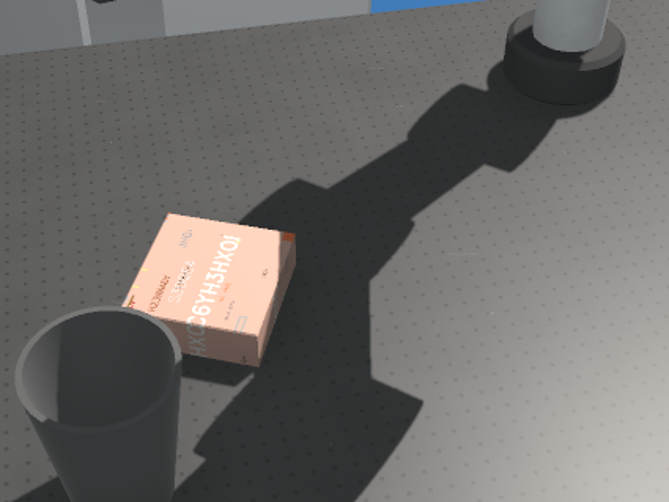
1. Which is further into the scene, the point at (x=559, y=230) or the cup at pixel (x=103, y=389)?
the point at (x=559, y=230)
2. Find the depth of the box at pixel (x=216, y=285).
60.1 centimetres
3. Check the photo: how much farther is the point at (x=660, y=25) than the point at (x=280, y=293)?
22.6 centimetres
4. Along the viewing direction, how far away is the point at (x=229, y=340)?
58.3 centimetres
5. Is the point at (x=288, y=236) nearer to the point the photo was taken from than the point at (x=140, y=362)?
no
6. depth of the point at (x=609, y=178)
71.3 centimetres
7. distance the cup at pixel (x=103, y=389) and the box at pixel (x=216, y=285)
10.1 centimetres
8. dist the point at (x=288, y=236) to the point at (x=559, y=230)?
16.9 centimetres
